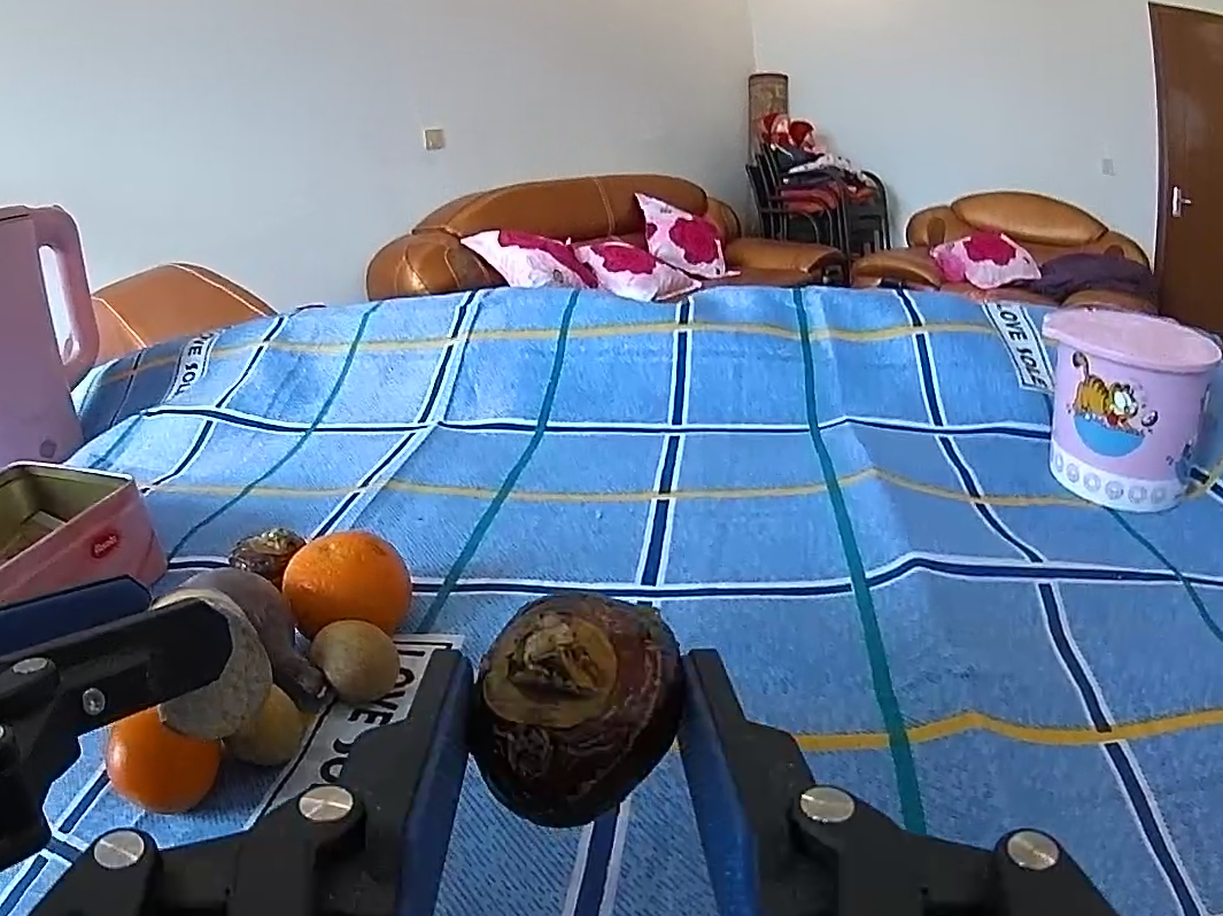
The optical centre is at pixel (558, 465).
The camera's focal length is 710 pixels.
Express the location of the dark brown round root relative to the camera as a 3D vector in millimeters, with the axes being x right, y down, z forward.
(1, 31, 104)
